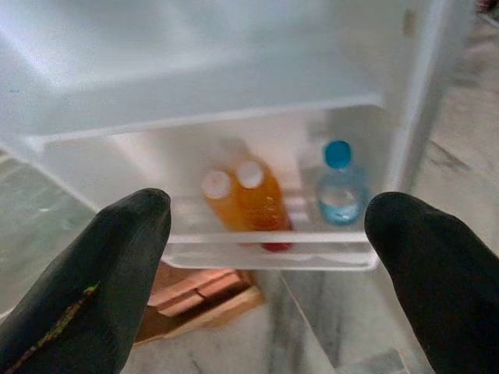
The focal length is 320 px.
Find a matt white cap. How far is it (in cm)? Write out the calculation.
Pixel: (250, 171)
Opposite edges: (250, 161), (250, 188)
Size in pixels = 188 - 161 = 27 px
Physical size ≈ 3.3 cm
Depth = focal length × physical size / size in pixels = 320 × 3.3 / 27 = 39.1 cm
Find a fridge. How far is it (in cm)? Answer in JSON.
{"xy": [127, 97], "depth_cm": 28.2}
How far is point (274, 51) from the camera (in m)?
0.26
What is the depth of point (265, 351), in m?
0.72
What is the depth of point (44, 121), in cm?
30.0
